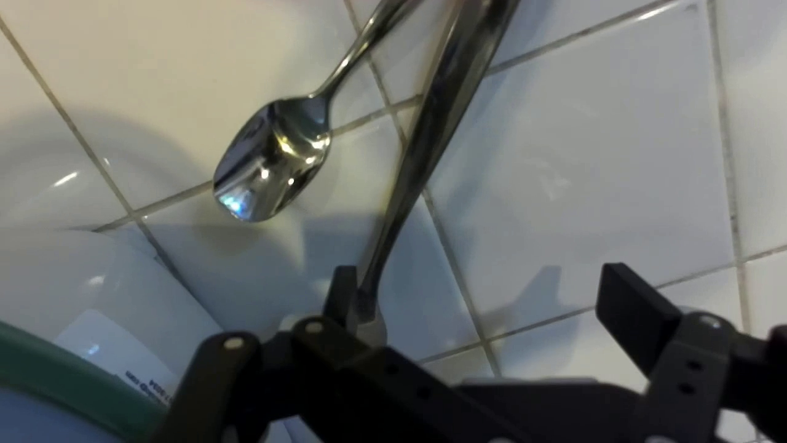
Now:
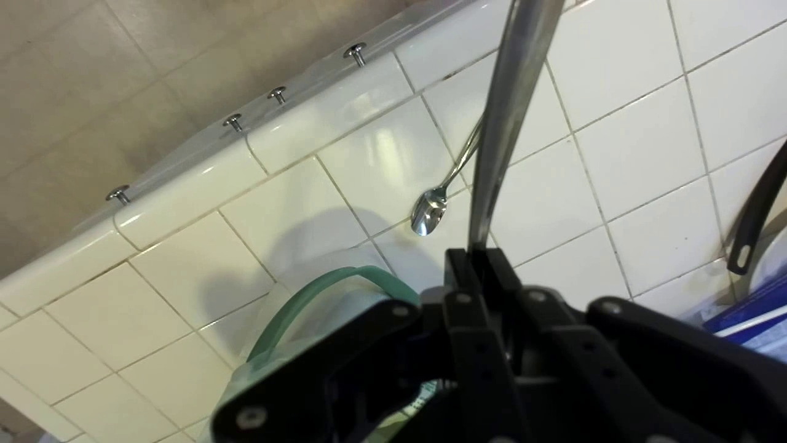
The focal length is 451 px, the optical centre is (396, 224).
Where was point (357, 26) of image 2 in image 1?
out of view
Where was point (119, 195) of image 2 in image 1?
out of view
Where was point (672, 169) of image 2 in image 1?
out of view
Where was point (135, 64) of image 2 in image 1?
out of view
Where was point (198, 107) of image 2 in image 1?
hidden
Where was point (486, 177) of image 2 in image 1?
moved
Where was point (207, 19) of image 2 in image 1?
out of view
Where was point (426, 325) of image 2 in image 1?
on the gripper
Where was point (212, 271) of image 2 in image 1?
out of view
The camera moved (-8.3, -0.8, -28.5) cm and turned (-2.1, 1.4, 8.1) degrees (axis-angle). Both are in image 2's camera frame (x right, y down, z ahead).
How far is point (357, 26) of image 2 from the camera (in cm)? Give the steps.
Match in image 1: out of view, so can't triangulate
Estimated depth ≈ 123.9 cm
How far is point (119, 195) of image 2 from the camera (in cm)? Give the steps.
Match in image 1: out of view, so can't triangulate
Estimated depth ≈ 54.9 cm
